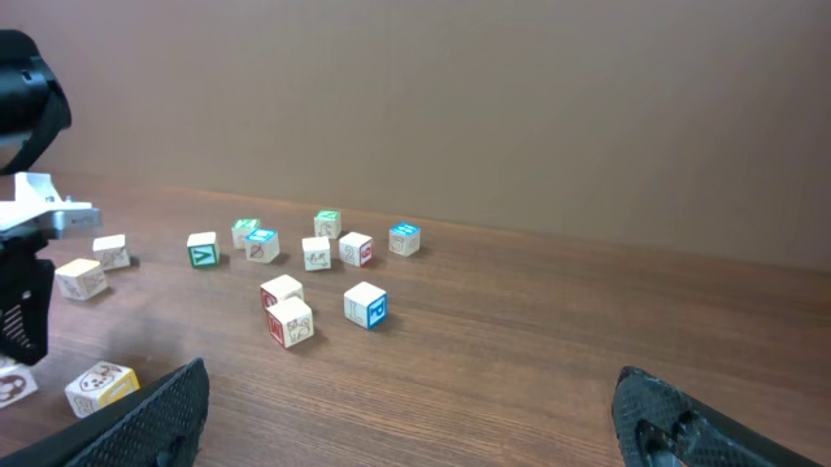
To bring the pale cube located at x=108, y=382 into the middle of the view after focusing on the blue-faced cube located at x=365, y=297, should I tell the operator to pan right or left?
left
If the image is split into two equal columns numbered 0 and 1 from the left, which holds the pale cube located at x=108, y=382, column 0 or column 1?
column 0
